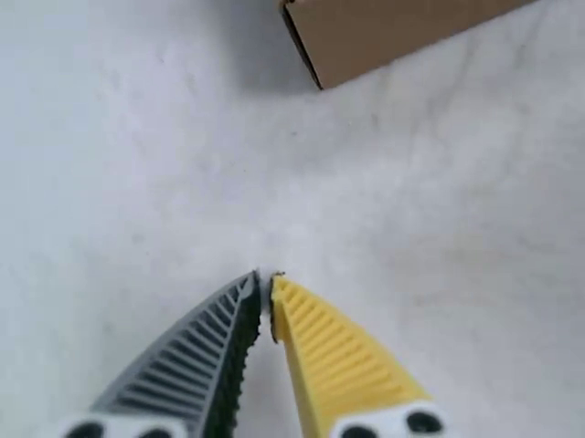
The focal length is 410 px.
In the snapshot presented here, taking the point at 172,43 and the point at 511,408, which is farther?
the point at 172,43

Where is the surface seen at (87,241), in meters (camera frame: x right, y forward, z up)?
(-0.098, 0.197, -0.010)

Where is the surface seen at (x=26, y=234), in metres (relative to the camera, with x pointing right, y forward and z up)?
(-0.137, 0.212, -0.007)

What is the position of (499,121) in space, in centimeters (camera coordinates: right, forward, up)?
(7.3, 14.6, 3.5)

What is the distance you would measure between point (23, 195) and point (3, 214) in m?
0.017

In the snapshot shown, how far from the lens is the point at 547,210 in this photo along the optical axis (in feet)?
0.441

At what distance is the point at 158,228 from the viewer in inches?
7.26

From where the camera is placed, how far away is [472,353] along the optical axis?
132 millimetres

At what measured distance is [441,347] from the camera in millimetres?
135

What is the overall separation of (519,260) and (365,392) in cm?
7.9

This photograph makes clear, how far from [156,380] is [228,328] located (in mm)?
23

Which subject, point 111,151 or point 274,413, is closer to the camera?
point 274,413

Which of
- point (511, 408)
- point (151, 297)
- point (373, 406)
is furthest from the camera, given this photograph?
point (151, 297)

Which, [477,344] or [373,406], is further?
[477,344]

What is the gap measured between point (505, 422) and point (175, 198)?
0.150 m

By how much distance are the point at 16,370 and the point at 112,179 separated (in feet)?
0.328

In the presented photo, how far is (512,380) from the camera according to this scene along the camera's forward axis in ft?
0.415

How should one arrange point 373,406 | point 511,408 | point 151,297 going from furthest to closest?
point 151,297 > point 511,408 > point 373,406

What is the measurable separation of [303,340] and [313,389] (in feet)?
0.054

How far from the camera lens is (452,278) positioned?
0.456 ft

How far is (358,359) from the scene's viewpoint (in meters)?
0.096

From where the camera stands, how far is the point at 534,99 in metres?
0.144

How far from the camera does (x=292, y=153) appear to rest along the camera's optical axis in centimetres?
17.1
